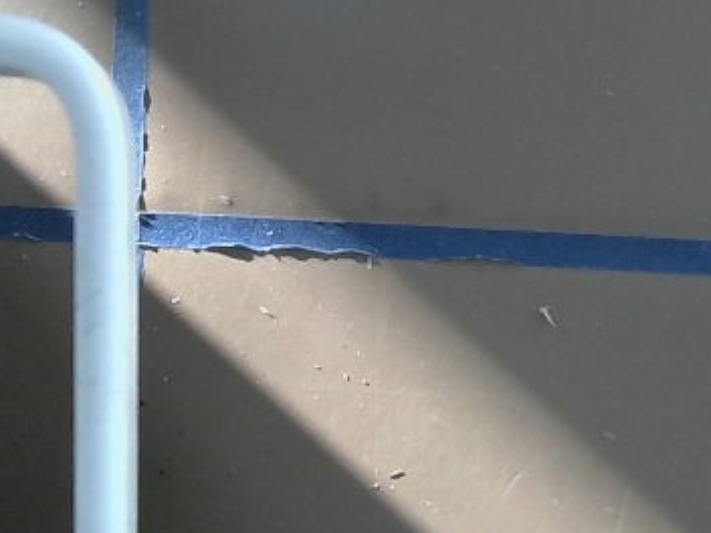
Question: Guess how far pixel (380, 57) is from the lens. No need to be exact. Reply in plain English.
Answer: Pixel (380, 57) sits 0.27 metres from the camera.

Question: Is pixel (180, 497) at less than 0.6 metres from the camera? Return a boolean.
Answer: True

